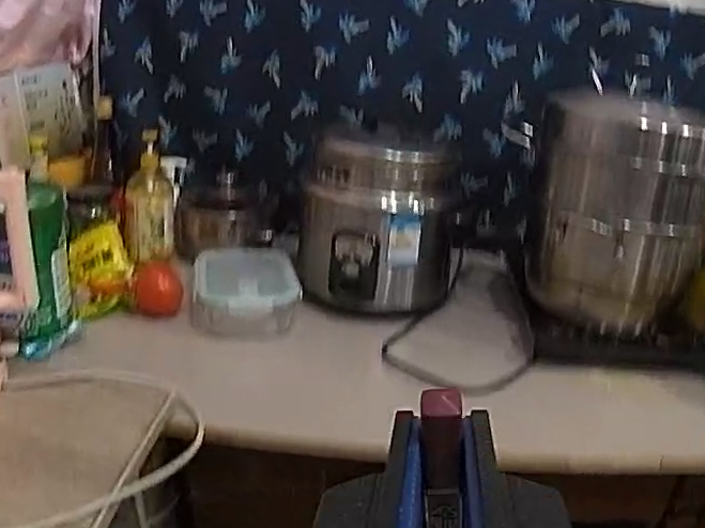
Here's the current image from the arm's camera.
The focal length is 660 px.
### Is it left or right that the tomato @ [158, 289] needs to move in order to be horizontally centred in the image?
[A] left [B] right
B

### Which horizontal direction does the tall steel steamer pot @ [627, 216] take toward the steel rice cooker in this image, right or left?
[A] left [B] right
A

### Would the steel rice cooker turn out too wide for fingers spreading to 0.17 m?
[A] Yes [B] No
A

